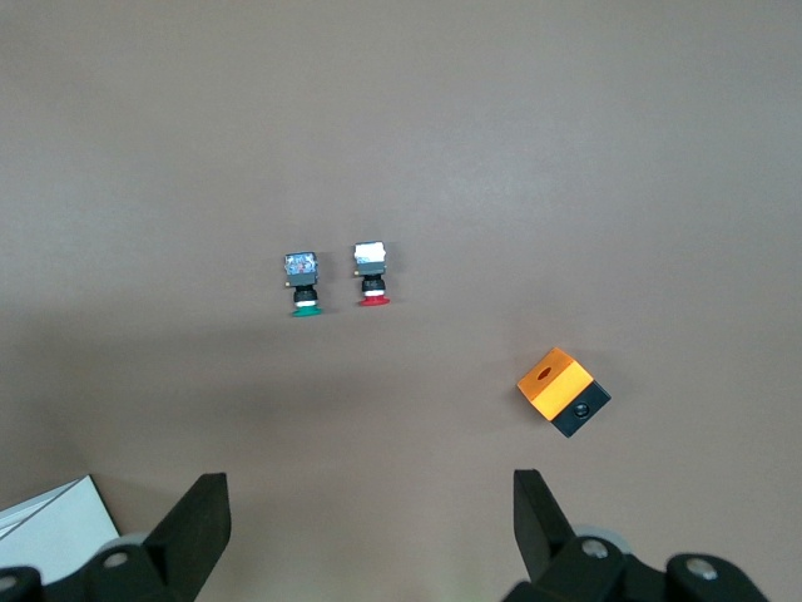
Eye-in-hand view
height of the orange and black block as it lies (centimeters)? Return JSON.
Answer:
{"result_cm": 7.6}
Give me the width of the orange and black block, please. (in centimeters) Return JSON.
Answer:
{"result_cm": 9.0}
